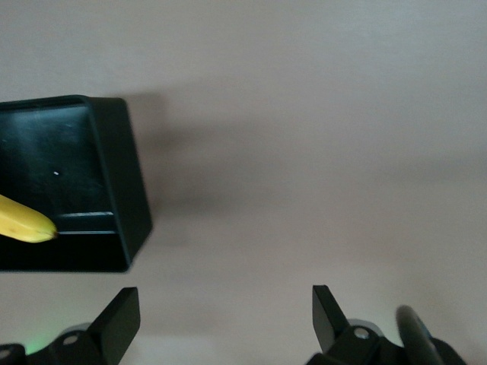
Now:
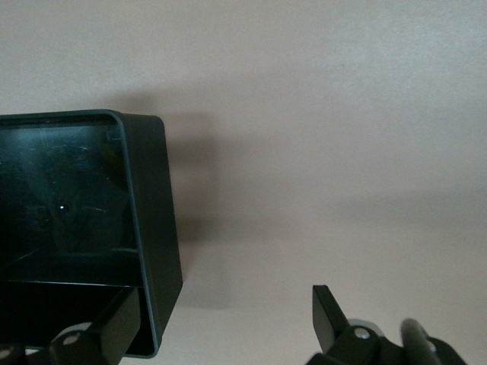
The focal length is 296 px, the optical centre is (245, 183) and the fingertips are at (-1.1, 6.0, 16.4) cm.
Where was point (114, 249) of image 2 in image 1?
[98, 205]
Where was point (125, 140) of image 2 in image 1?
[93, 117]
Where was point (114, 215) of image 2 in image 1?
[96, 177]
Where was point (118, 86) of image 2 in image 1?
[91, 77]
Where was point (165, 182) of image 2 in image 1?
[131, 152]
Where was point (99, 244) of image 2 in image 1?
[85, 200]
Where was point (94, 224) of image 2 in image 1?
[82, 185]
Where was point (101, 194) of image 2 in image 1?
[85, 161]
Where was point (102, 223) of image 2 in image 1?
[88, 184]
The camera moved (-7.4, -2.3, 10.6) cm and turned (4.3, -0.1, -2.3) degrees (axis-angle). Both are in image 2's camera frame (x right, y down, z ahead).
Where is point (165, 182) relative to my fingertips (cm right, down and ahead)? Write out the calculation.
In image 1: (131, 152)
Lens distortion: small
Corrected for the turn = (131, 152) rotated by (-4.3, 0.1, 2.3) degrees = (133, 170)
Shift in x = 133 − 165 = -32 px
Pixels from centre = 133 − 245 = -112 px
Depth = (focal length × move right − pixels from centre × move ahead) ÷ shift = (296 × (-7.4) − (-112) × 10.6) ÷ (-32) = (-2190.4 − (-1187.2)) ÷ (-32) = -1003.2 ÷ (-32) = 31.4 cm
Right of the camera = (x − centre x) × depth ÷ focal length = (165 − 245) × 31.4 ÷ 296 = -8.5 cm
Down from the camera = (y − centre y) × depth ÷ focal length = (182 − 183) × 31.4 ÷ 296 = -0.1 cm
Offset = (right, down, depth) − fingertips = (-8.5, -0.1, 31.4) − (-1.1, 6.0, 16.4) = (-7.4, -6.1, 15.0) cm
Would closing now pinch that exact spot? no
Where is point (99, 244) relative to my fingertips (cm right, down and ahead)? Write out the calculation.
In image 1: (85, 200)
Lens distortion: small
Corrected for the turn = (85, 200) rotated by (-4.3, 0.1, 2.3) degrees = (84, 216)
Shift in y = 216 − 244 = -28 px
Pixels from centre = 216 − 183 = 33 px
Depth = (focal length × move down − pixels from centre × move ahead) ÷ shift = (296 × (-2.3) − 33 × 10.6) ÷ (-28) = (-680.8 − 349.8) ÷ (-28) = -1030.6 ÷ (-28) = 36.8 cm
Right of the camera ≈ -18.4 cm
Down from the camera ≈ 7.7 cm
Offset = (right, down, depth) − fingertips = (-18.4, 7.7, 36.8) − (-1.1, 6.0, 16.4) = (-17.3, 1.7, 20.4) cm
Would closing now pinch that exact spot? no
